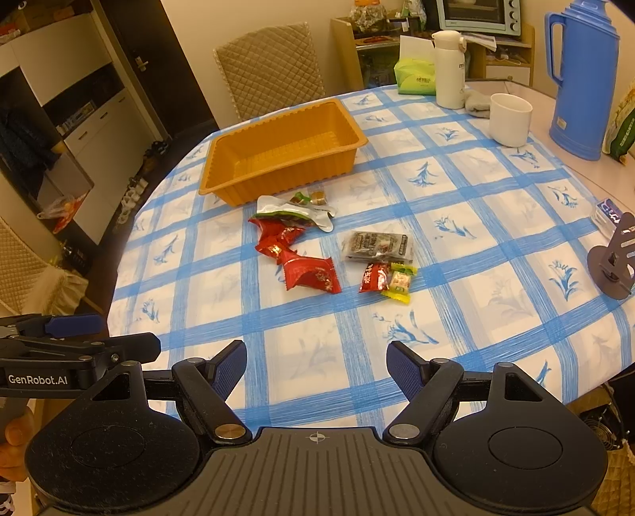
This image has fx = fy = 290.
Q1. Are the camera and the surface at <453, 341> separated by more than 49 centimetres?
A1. No.

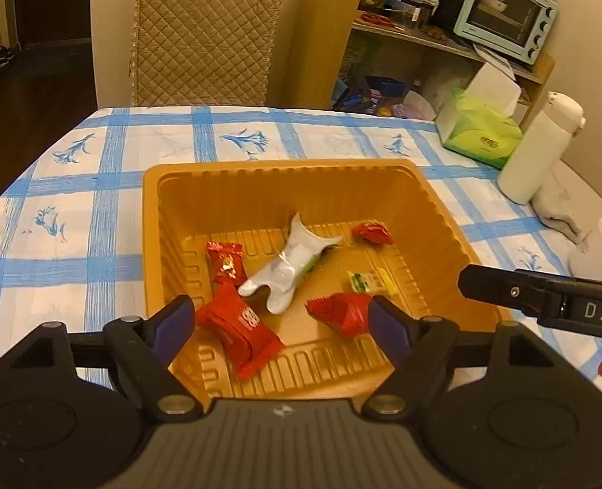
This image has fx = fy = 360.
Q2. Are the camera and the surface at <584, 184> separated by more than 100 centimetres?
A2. No.

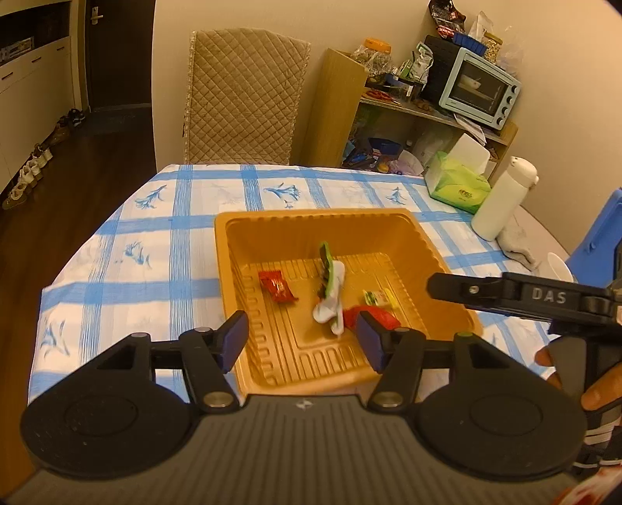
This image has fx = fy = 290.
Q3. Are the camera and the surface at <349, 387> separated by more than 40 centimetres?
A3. No.

